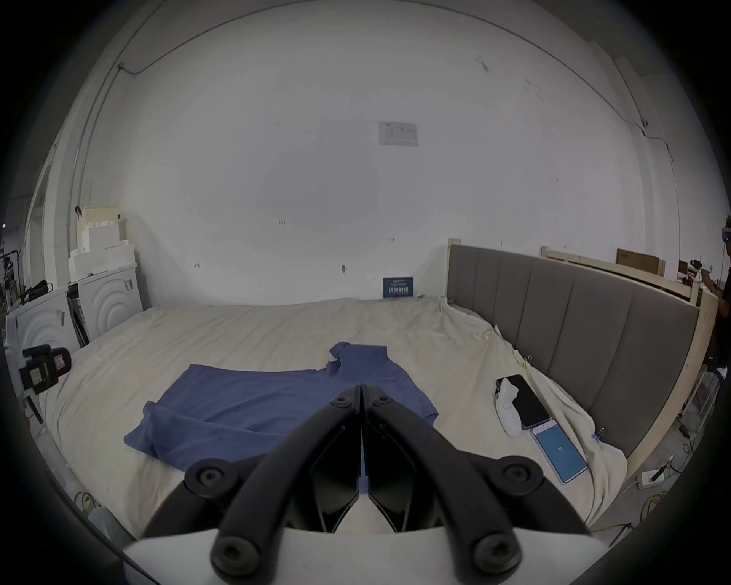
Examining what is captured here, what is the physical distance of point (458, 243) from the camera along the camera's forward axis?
109.1 centimetres

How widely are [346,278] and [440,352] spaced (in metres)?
0.734

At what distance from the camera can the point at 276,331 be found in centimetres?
79.5

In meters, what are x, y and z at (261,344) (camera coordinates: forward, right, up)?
(0.687, -0.363, -0.181)

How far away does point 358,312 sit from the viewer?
0.980 m

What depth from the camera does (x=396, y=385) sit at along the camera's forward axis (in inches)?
18.93

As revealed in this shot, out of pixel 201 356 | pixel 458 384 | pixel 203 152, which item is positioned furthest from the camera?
pixel 203 152

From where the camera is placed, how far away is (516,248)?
1206 mm

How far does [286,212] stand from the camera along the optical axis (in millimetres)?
1093

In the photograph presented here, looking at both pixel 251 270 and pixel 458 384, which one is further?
pixel 251 270

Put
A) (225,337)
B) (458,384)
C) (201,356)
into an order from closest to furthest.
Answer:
1. (458,384)
2. (201,356)
3. (225,337)

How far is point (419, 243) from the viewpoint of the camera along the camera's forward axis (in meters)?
1.176

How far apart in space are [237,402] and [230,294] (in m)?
0.983

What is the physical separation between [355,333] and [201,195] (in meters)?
1.279

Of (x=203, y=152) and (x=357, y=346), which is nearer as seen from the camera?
(x=357, y=346)

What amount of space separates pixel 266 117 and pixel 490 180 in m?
1.428

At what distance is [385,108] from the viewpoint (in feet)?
3.137

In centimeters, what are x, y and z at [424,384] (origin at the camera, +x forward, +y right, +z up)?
(47.6, 14.0, -21.9)

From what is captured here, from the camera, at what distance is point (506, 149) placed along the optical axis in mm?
1030

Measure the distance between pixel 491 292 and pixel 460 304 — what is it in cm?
26.3

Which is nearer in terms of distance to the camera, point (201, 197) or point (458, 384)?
point (458, 384)

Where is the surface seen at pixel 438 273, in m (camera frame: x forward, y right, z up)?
(1.224, 0.429, 0.116)

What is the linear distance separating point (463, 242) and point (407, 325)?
0.709 metres
